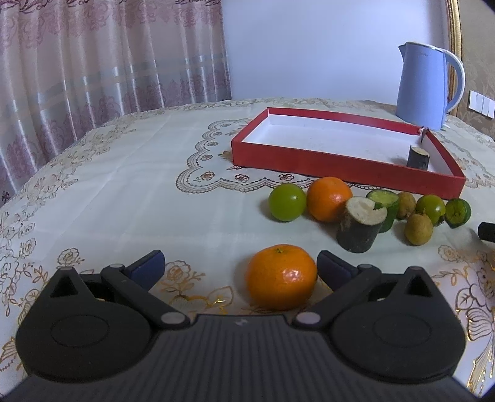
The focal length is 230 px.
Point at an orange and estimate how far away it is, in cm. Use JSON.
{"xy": [281, 274], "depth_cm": 12.0}
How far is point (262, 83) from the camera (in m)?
1.19
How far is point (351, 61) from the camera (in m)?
0.92
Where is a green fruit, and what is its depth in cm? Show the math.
Pixel: (287, 198)
Endpoints: (268, 202), (306, 202)
Span in pixels = 306 − 268 = 38 px
True span ≈ 3.3 cm
Depth = focal length × true span / span in pixels = 230 × 3.3 / 38 = 20.0 cm
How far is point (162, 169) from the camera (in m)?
0.31
